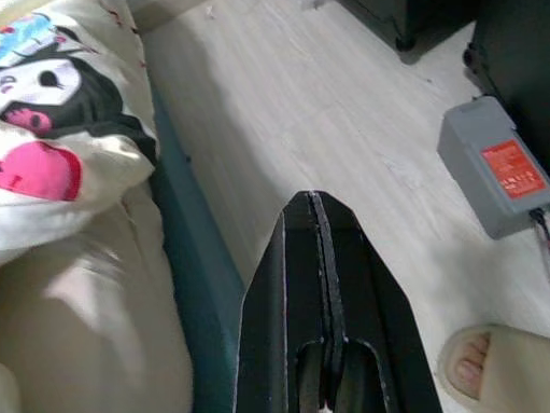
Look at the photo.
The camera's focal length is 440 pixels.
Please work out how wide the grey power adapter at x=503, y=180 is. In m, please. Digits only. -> 0.119
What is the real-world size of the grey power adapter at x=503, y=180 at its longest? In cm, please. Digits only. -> 20.2
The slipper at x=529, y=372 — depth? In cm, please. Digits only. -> 54.4
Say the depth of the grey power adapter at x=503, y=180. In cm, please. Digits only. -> 59.7
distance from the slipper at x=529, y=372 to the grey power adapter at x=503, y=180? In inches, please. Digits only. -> 9.5
